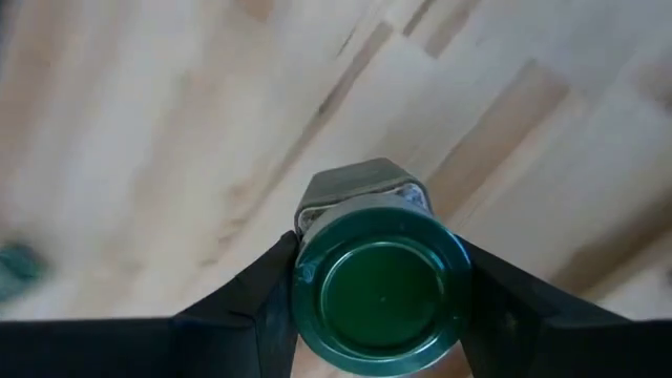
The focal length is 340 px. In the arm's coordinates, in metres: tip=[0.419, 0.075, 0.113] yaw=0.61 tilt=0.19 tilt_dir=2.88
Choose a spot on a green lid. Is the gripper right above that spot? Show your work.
Green lid: pixel (381, 292)
Spot straight below the gripper: (375, 248)
Gap right in the image ≈ 0.002 m
Gap up in the image ≈ 0.001 m
Image right, in the arm's axes = (cos(yaw), sin(yaw)) = (cos(0.61), sin(0.61)) = (0.820, 0.573)
Image up, in the arm's axes = (-sin(yaw), cos(yaw)) = (-0.573, 0.820)
Move = gap right · image right + gap up · image up = 0.002 · (0.820, 0.573) + 0.001 · (-0.573, 0.820) = (0.001, 0.002) m
Target = tip + move = (0.419, 0.075) + (0.001, 0.002) = (0.420, 0.077) m
Distance to move = √(0.001² + 0.002²) = 0.002 m
Lined up (within 0.02 m)? 0.002 < 0.02, so yes
